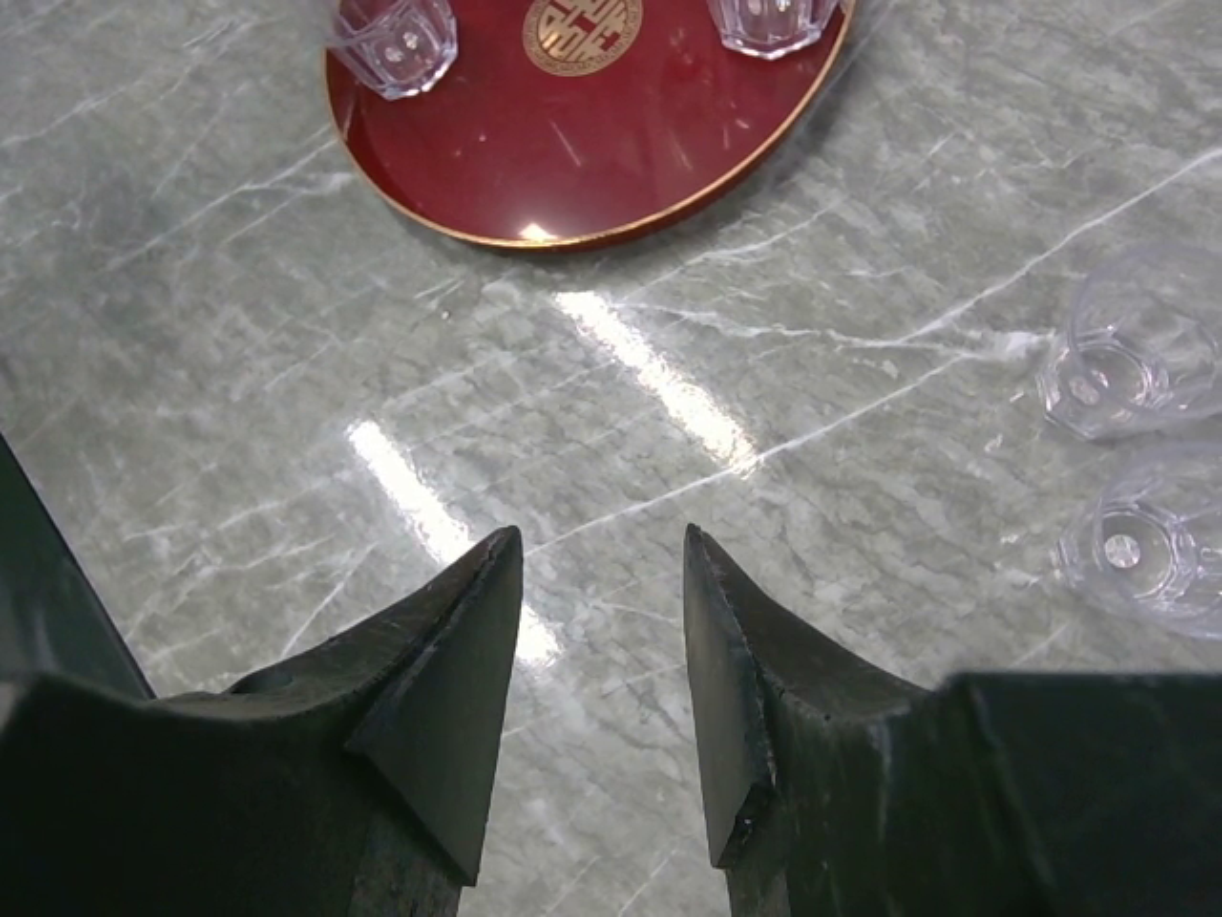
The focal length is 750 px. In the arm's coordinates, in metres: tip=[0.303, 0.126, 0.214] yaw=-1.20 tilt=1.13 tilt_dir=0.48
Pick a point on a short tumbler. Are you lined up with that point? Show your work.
Short tumbler: at (1138, 553)
Going straight down, the gripper lands at: (721, 601)
Offset right in the picture ≈ 0.172 m
Offset up in the picture ≈ 0.017 m
Picture right, in the arm's axes = (cos(yaw), sin(yaw)) = (cos(-1.20), sin(-1.20)) = (0.362, -0.932)
Picture up, in the arm's axes = (-sin(yaw), cos(yaw)) = (0.932, 0.362)
Move = offset right * picture right + offset up * picture up = 0.172 * (0.362, -0.932) + 0.017 * (0.932, 0.362) = (0.078, -0.154) m
Target = tip + move = (0.303, 0.126) + (0.078, -0.154) = (0.381, -0.028) m
Distance to move = sqrt(0.078^2 + (-0.154)^2) = 0.173 m
Lined up (within 0.02 m)? 0.173 >= 0.02, so no
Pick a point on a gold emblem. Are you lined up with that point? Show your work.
Gold emblem: at (569, 37)
Going straight down, the gripper lands at: (721, 601)
Offset right in the picture ≈ -0.074 m
Offset up in the picture ≈ 0.315 m
Picture right, in the arm's axes = (cos(yaw), sin(yaw)) = (cos(-1.20), sin(-1.20)) = (0.362, -0.932)
Picture up, in the arm's axes = (-sin(yaw), cos(yaw)) = (0.932, 0.362)
Move = offset right * picture right + offset up * picture up = -0.074 * (0.362, -0.932) + 0.315 * (0.932, 0.362) = (0.267, 0.183) m
Target = tip + move = (0.303, 0.126) + (0.267, 0.183) = (0.570, 0.309) m
Distance to move = sqrt(0.267^2 + 0.183^2) = 0.324 m
Lined up (within 0.02 m)? 0.324 >= 0.02, so no
